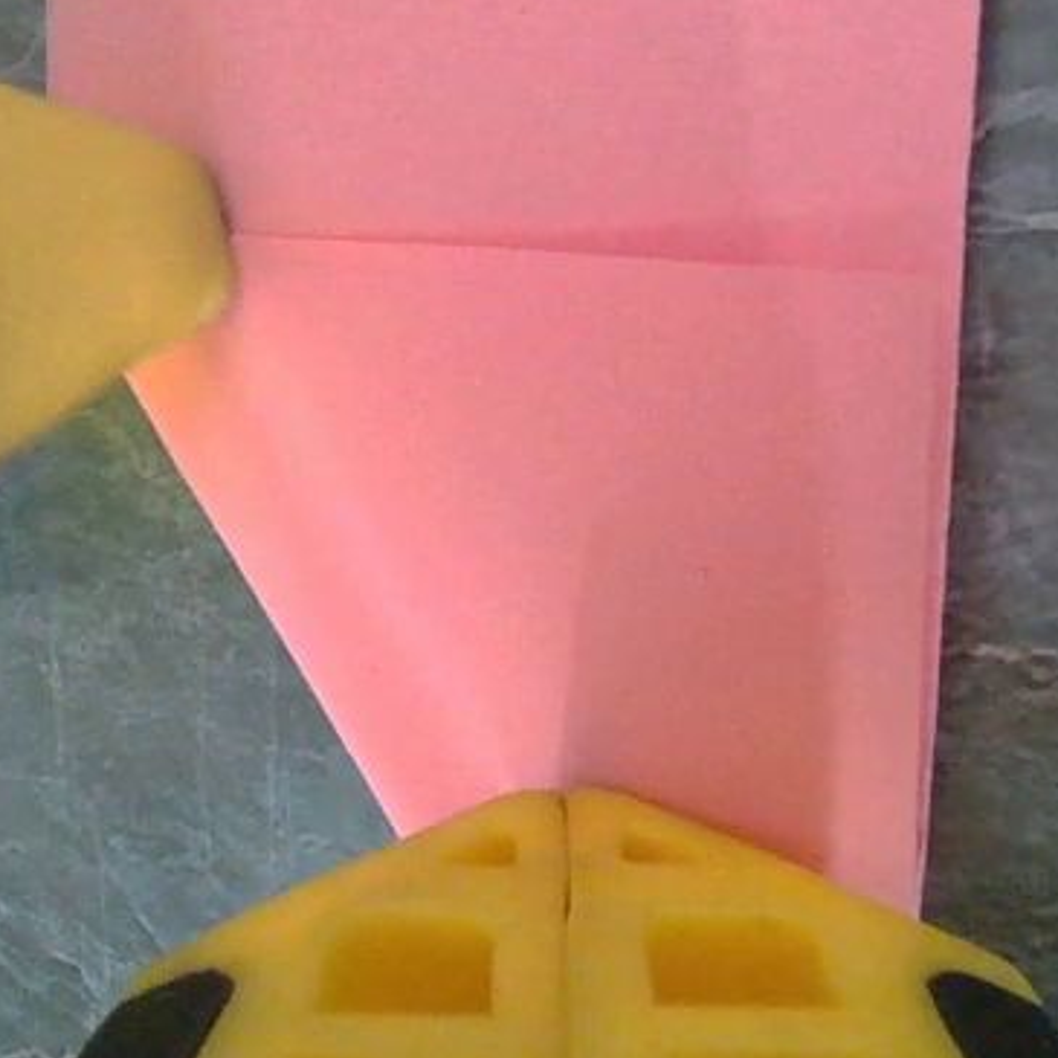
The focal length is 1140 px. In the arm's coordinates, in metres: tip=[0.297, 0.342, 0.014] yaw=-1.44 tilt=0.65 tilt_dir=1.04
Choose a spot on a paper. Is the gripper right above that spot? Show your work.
Paper: at (557, 53)
Spot straight below the gripper: (587, 846)
Error right in the picture ~ -0.001 m
Error up in the picture ~ 0.064 m
Picture right, in the arm's axes = (cos(yaw), sin(yaw)) = (cos(-1.44), sin(-1.44)) = (0.130, -0.991)
Picture up, in the arm's axes = (-sin(yaw), cos(yaw)) = (0.991, 0.130)
Move = error right * picture right + error up * picture up = -0.001 * (0.130, -0.991) + 0.064 * (0.991, 0.130) = (0.063, 0.009) m
New position = tip + move = (0.297, 0.342) + (0.063, 0.009) = (0.360, 0.351) m
Distance to move = sqrt(0.063**2 + 0.009**2) = 0.064 m
Lined up (within 0.02 m)? 0.064 >= 0.02, so no
